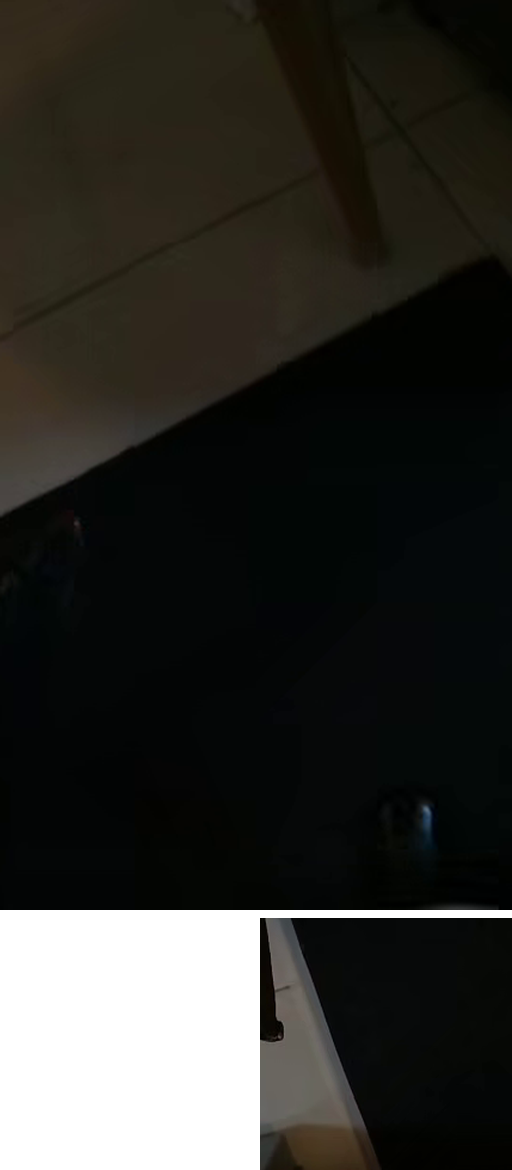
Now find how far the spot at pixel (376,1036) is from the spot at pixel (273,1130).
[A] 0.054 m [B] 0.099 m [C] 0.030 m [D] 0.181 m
[D] 0.181 m
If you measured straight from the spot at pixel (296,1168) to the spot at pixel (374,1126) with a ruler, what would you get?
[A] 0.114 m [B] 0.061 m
[A] 0.114 m
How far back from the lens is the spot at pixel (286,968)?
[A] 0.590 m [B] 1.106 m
[A] 0.590 m
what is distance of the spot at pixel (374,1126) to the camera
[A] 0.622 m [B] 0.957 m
[A] 0.622 m
